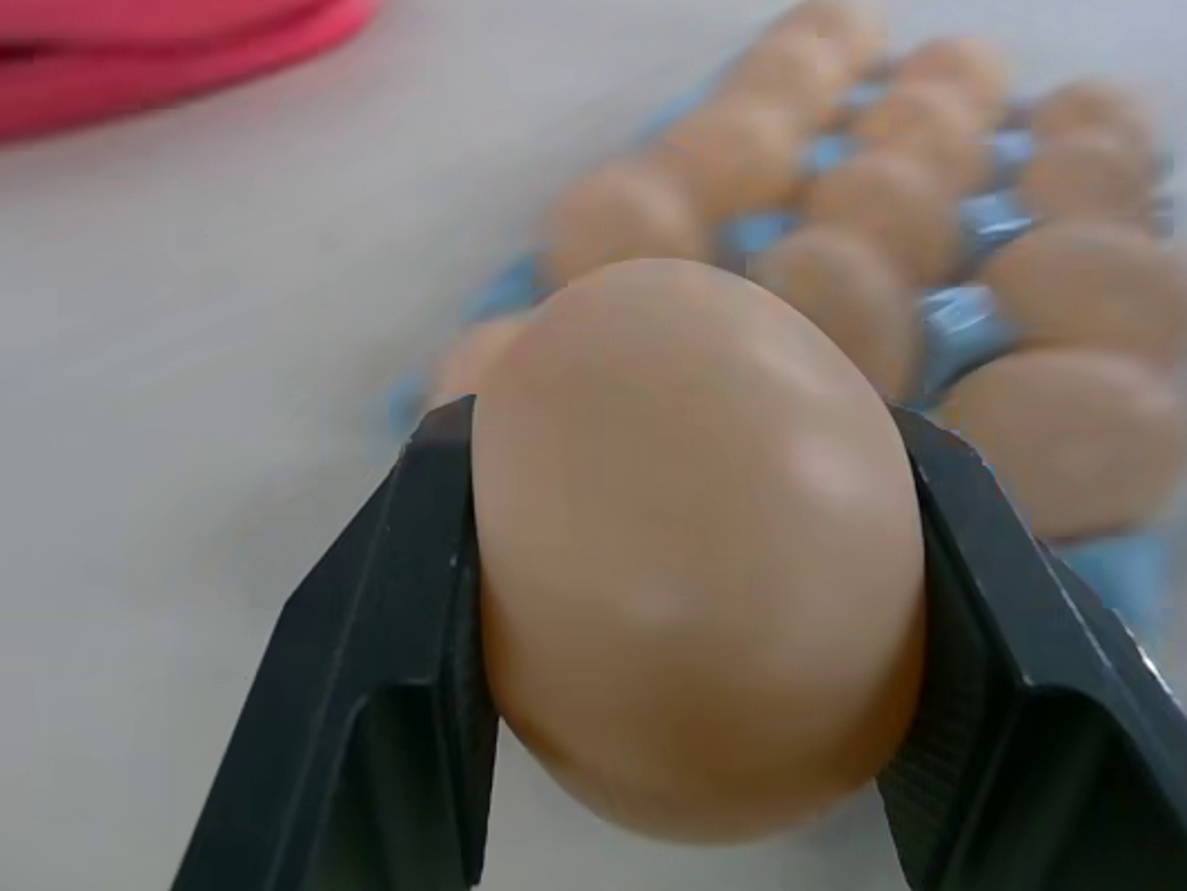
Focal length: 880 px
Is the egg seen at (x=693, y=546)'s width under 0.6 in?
No.
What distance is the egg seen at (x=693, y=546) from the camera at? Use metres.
Roughly 0.063 m.
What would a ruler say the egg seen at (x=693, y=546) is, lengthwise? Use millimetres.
Roughly 48 mm.
